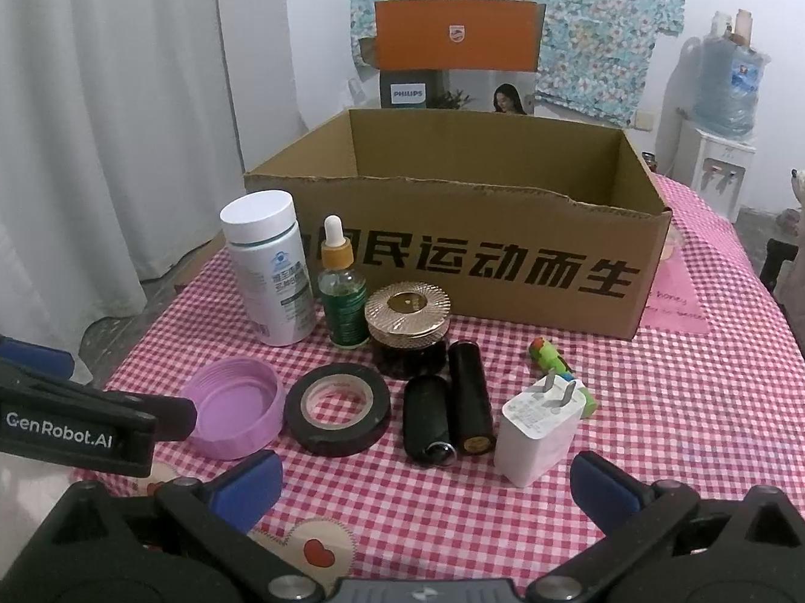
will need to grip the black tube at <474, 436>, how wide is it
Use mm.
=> ~23 millimetres
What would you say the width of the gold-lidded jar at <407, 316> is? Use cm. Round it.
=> ~5 centimetres
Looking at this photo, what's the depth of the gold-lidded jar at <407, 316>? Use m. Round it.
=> ~0.29 metres
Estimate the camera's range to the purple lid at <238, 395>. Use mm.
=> ~293 millimetres
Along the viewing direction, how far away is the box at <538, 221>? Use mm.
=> ~284 millimetres
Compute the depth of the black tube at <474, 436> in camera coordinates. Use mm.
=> ~255 millimetres
